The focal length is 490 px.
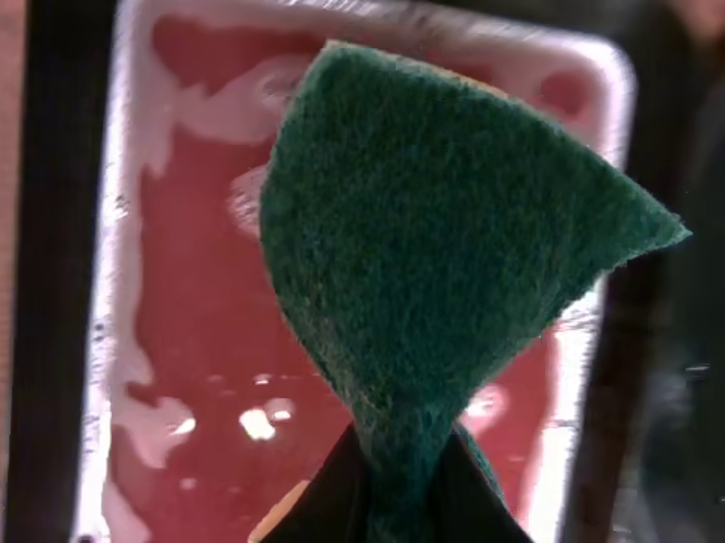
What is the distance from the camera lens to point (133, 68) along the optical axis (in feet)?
0.527

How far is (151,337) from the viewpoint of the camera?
0.564 ft

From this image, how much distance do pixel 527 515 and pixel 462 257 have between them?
0.151 m

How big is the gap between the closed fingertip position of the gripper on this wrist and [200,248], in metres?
0.105

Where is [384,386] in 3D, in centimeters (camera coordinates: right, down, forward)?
(0.4, 1.8, 7.7)

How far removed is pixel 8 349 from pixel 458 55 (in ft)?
0.609

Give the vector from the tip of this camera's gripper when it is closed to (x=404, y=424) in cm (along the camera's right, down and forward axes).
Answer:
(0.0, -1.0, -1.8)

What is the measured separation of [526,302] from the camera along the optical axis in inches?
2.98

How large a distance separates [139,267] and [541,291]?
0.138 m

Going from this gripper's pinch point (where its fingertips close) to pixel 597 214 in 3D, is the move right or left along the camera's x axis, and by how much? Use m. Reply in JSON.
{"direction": "right", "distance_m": 0.030}

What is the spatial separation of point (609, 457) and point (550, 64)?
139 millimetres

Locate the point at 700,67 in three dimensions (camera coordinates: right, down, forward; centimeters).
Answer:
(11.7, -7.1, 16.0)

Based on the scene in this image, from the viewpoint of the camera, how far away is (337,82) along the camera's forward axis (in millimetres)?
74

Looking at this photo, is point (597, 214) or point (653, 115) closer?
point (597, 214)

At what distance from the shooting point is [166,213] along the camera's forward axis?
0.167m

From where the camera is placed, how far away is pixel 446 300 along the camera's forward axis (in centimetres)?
7.5

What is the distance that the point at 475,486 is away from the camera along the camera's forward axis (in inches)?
2.59

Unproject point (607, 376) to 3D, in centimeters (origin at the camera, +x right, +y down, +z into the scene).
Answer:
(8.7, 3.7, 16.6)

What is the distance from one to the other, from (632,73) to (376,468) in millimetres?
156

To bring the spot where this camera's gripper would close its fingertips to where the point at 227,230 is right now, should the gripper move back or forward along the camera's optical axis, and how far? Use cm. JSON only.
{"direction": "forward", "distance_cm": 7.4}

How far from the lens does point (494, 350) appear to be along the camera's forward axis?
0.253 feet

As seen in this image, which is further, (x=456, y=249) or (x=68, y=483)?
(x=68, y=483)

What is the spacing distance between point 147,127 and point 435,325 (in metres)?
0.131

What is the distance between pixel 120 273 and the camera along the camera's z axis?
0.168 m

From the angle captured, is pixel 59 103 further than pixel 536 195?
Yes
